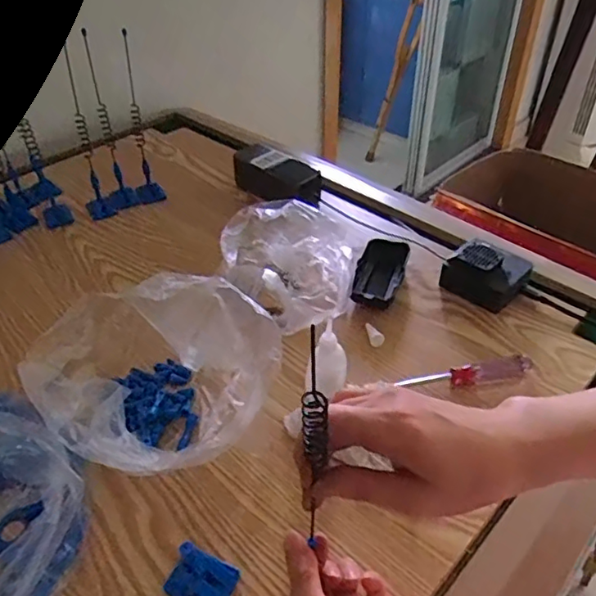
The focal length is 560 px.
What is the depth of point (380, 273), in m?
0.629
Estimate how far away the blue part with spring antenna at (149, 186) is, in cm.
76.8
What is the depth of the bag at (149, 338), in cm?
47.2
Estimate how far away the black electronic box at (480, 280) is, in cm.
62.6
